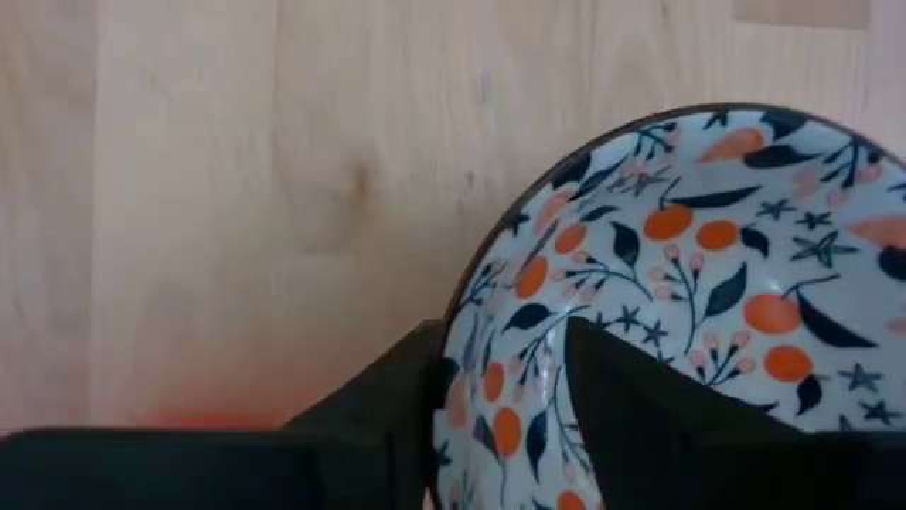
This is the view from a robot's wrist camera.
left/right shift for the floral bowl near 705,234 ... 2 in right.
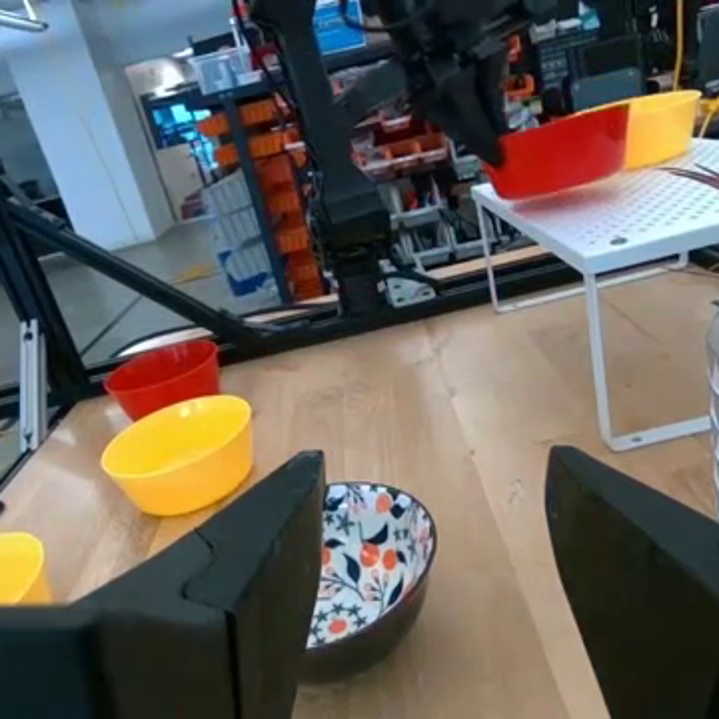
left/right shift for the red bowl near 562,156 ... 5 in right.
